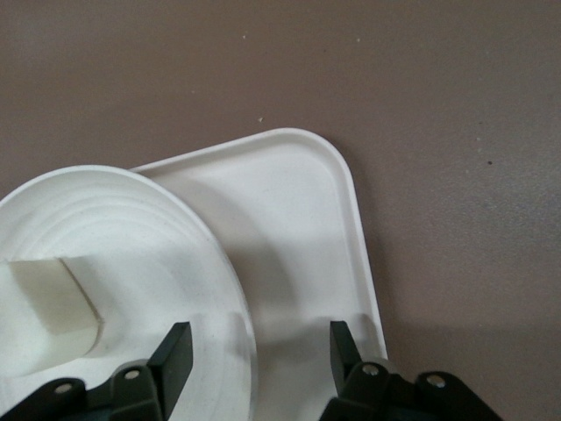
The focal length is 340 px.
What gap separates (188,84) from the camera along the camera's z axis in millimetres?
197

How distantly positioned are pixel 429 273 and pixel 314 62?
0.392 ft

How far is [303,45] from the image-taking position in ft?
0.59

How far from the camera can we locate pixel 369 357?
15.2 centimetres

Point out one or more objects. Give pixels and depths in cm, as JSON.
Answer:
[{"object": "bun", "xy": [49, 307], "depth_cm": 17.1}, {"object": "tray", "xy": [306, 220], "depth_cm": 16.5}]

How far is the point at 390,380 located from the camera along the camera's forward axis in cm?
10.8

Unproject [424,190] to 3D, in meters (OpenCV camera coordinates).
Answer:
(0.066, -0.010, 0.157)

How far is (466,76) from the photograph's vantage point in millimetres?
156

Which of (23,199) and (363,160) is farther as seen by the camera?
(23,199)

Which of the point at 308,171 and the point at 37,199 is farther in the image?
the point at 37,199

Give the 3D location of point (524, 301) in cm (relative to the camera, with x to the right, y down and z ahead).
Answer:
(10.2, 3.8, 14.2)

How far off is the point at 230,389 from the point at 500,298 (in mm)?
132

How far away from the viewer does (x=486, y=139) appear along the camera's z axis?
0.497ft

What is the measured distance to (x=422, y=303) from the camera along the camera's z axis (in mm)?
153

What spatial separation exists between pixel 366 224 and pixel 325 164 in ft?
0.12

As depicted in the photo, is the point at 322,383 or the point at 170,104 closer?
the point at 322,383

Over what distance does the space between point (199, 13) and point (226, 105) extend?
6.2 centimetres

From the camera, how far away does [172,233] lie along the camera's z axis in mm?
181
